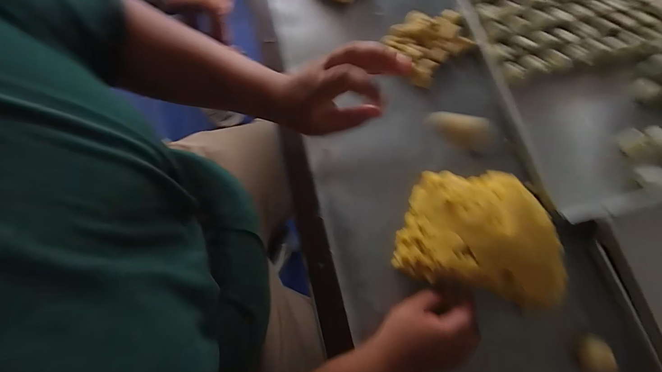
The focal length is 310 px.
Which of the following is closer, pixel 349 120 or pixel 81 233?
pixel 81 233

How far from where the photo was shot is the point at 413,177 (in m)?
0.490

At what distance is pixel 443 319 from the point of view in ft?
1.252

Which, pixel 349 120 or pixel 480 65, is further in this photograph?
pixel 480 65

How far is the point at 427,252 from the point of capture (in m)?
0.414

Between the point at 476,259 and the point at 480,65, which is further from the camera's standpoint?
the point at 480,65

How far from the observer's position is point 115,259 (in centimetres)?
19.3

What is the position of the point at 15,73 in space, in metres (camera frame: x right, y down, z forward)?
(-0.181, -0.065, 0.178)

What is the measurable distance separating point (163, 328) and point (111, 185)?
102 millimetres

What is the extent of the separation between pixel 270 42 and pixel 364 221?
1.079 ft

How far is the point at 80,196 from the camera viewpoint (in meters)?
0.185

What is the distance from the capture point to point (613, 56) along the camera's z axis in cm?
52.2

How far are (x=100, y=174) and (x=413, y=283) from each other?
375 millimetres

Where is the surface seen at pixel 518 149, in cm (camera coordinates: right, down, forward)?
(29.4, -5.8, 48.6)

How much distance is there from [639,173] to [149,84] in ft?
2.281

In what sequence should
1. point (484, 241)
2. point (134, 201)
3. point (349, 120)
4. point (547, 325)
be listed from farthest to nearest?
point (547, 325) > point (484, 241) > point (349, 120) > point (134, 201)

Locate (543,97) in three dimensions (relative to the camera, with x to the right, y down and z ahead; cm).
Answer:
(34.5, -14.4, 50.4)

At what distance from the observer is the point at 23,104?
175mm

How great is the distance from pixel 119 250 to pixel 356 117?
0.238m

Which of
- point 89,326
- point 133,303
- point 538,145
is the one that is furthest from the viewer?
point 538,145

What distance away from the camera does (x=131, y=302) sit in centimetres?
19.2

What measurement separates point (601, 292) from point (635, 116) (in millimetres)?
312

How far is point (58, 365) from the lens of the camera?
0.499 ft
